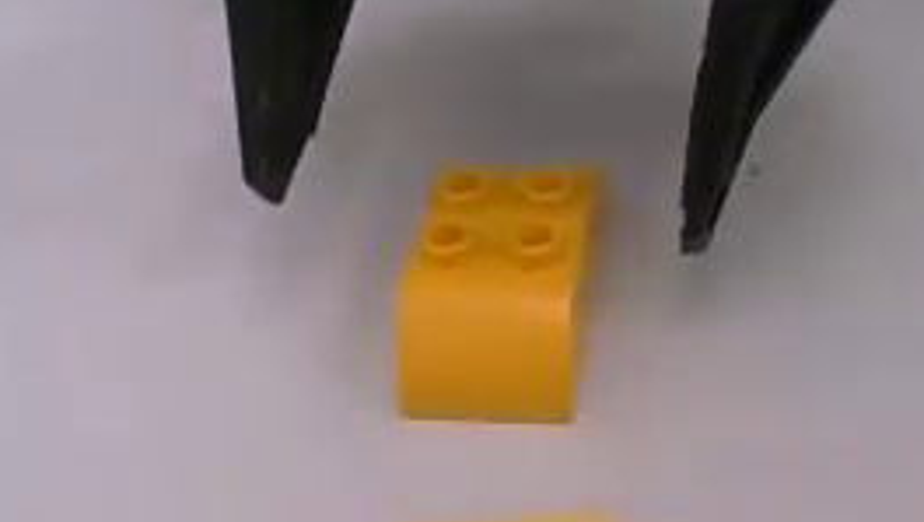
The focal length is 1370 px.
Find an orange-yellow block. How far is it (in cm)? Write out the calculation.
Location: (495, 271)
Edge pixels: (400, 290), (578, 297)
Size in the image = sqrt((578 - 400)^2 + (297 - 290)^2) = 178 px
Real size ≈ 3.2 cm
Distance from the camera = focal length * real size / size in the image = 1370 * 3.2 / 178 = 24.6 cm
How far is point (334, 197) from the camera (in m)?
0.301
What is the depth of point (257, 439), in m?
0.251
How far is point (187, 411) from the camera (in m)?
0.258
